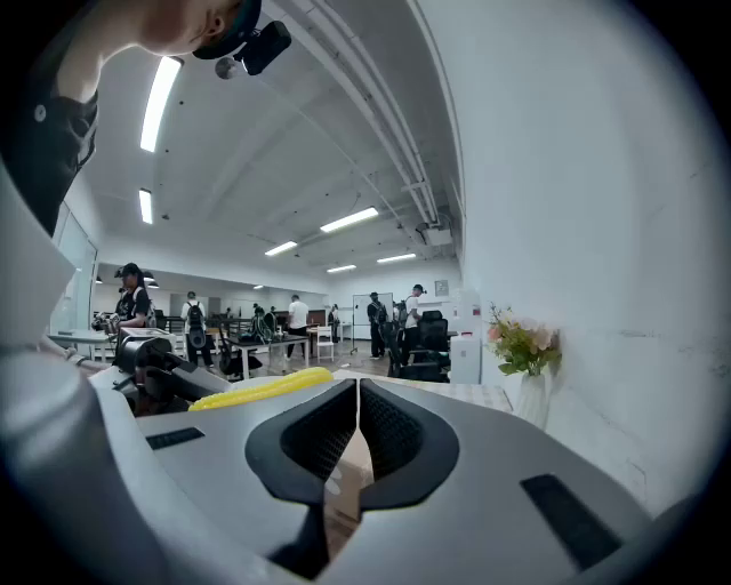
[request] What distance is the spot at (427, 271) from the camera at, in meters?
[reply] 4.345
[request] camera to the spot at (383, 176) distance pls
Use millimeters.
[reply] 2193
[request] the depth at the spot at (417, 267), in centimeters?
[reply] 442.8
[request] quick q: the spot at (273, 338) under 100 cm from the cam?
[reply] no
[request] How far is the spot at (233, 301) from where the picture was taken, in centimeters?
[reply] 391.8
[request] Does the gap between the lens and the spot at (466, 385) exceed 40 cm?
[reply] yes
